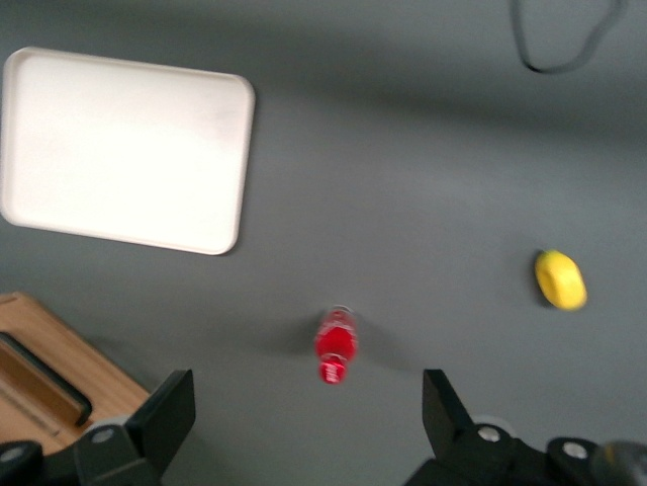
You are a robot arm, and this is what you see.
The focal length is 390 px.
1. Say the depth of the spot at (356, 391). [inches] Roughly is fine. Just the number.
24
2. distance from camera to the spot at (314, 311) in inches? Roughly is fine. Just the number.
24
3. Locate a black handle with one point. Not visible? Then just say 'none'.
(43, 389)
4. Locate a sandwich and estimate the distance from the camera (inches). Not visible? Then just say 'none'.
none
